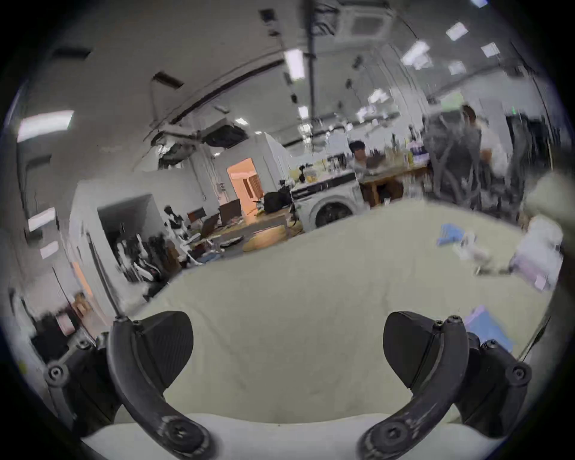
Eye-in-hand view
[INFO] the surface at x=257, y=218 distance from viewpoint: 143.6 centimetres
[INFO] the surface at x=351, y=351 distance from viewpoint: 28.4 centimetres
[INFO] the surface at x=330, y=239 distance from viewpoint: 90.2 centimetres
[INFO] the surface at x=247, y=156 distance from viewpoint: 603.7 centimetres
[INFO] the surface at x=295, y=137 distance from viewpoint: 776.8 centimetres
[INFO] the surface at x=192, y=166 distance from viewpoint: 562.0 centimetres
